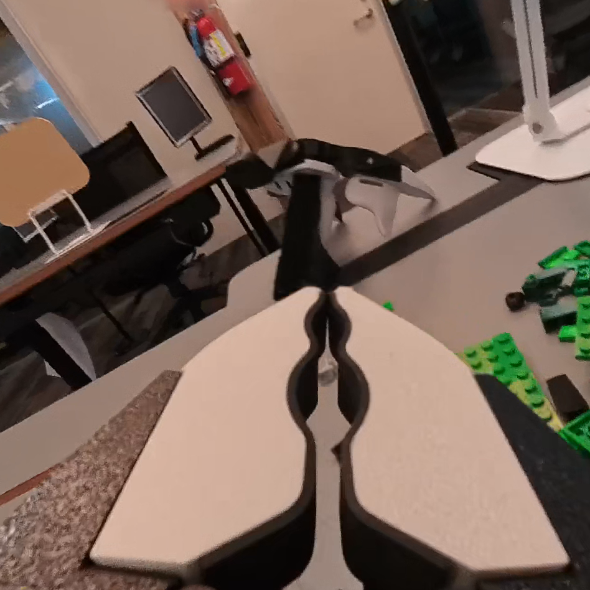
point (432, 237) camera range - 395 mm
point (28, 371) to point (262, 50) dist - 2855 mm
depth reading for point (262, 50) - 3555 mm
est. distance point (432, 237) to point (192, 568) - 364 mm
